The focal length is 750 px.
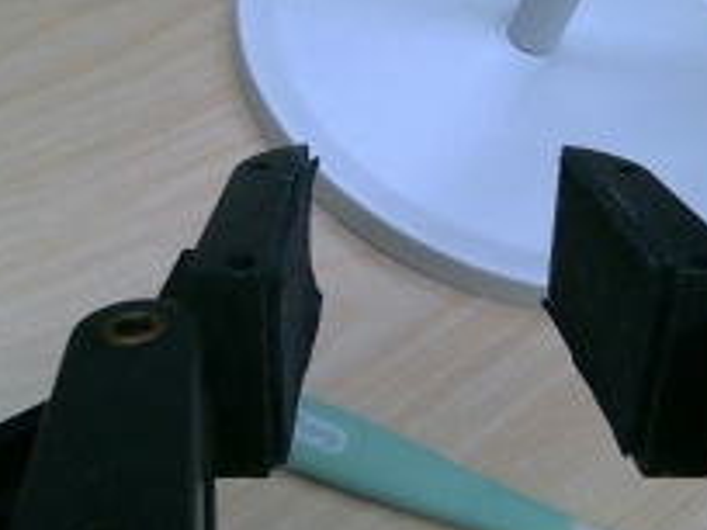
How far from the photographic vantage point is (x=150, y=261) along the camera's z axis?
0.679 ft

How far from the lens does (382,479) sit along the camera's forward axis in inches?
7.17

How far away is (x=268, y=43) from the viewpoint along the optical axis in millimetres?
239

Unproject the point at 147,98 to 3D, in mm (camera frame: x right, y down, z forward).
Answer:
(-64, -52, 234)

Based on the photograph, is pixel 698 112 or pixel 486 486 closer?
pixel 486 486

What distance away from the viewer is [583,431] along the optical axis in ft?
0.668

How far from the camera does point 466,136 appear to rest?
0.235 metres

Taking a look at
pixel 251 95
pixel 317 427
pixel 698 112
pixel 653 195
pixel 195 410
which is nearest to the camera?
pixel 195 410

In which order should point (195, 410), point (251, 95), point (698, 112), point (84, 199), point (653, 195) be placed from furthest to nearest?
point (698, 112) → point (251, 95) → point (84, 199) → point (653, 195) → point (195, 410)

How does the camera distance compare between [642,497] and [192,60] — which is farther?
[192,60]

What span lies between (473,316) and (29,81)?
151 mm

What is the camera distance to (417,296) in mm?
216

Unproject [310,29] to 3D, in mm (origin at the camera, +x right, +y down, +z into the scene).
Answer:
(-14, -78, 246)

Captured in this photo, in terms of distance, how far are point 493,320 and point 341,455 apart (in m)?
0.062

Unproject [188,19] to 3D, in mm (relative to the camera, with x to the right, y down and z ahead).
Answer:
(-56, -84, 254)

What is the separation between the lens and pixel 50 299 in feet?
0.645

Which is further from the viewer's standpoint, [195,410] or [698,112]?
[698,112]

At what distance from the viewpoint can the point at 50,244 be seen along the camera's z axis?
0.670ft

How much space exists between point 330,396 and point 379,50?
0.387ft

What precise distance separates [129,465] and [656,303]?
2.14 inches

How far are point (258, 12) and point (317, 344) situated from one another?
115mm

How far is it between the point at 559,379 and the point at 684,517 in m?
0.047

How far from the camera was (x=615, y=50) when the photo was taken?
27.0cm
